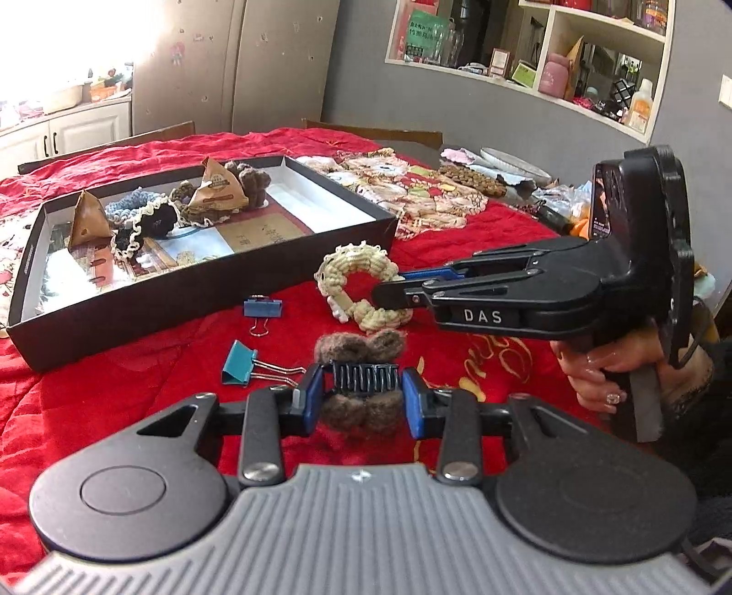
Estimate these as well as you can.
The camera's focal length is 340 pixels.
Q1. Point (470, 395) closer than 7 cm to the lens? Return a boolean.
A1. False

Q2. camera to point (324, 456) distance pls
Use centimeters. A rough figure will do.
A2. 16 cm.

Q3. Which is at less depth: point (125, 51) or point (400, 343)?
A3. Point (400, 343).

